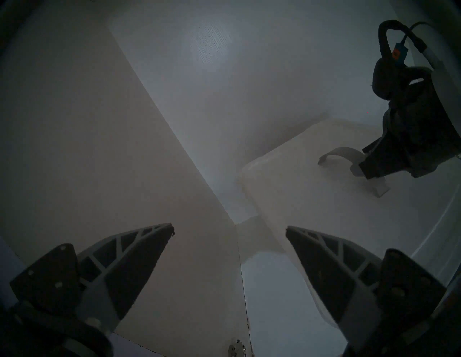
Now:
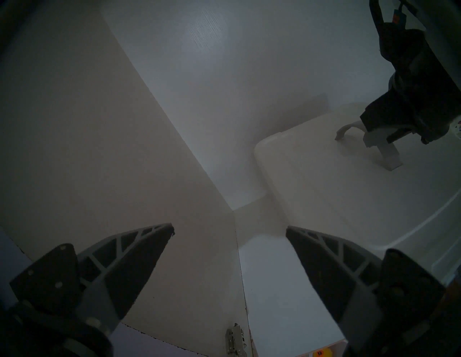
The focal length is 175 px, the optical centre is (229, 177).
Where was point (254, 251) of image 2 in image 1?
[256, 265]
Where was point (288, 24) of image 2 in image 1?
[292, 39]
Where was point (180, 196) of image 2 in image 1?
[183, 213]
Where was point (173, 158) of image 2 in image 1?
[176, 172]
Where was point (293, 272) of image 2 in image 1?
[295, 288]
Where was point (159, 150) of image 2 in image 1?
[163, 165]
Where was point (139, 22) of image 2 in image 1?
[143, 34]
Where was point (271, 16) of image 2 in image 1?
[275, 31]
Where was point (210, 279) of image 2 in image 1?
[213, 296]
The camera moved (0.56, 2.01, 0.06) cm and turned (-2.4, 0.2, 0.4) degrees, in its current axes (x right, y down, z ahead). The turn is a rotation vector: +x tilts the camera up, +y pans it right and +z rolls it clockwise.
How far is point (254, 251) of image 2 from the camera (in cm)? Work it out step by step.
Match in image 1: (256, 265)
Lens distortion: small
With the camera's turn undone = (256, 265) rotated by (2.4, -0.2, -0.4) degrees = (255, 256)
Disparity in y = 256 − 251 = 5 px, too small to triangulate
Depth by eye ≈ 51.2 cm
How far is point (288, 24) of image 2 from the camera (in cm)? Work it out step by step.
Match in image 1: (292, 39)
Lens distortion: too large to triangulate
Depth by eye ≈ 42.8 cm
